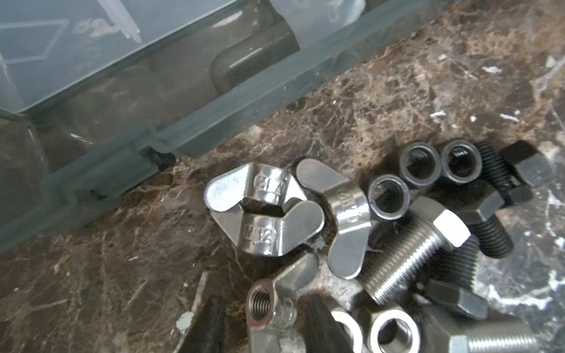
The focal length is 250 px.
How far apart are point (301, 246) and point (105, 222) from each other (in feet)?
0.33

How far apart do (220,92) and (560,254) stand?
0.20m

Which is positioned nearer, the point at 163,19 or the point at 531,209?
the point at 163,19

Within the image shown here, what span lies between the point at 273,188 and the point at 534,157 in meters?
0.12

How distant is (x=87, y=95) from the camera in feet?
0.40

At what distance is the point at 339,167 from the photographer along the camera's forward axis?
13.6 cm

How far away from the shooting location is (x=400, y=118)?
5.55 inches

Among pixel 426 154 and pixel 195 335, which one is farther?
pixel 426 154

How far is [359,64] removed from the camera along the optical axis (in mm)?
141

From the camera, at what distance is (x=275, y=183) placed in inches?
4.57

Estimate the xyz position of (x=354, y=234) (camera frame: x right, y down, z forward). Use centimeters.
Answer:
(3.2, 2.5, 11.8)

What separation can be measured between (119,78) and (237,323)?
0.432ft

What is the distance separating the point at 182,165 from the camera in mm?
127

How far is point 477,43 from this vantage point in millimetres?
149

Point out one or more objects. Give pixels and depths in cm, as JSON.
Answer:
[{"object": "silver bolt", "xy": [409, 254], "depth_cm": 11.8}]

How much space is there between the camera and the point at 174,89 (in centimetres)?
12.8

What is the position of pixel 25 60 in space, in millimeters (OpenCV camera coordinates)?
(-106, -45, 95)

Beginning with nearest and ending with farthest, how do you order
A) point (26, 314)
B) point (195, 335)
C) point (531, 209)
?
point (195, 335) → point (26, 314) → point (531, 209)
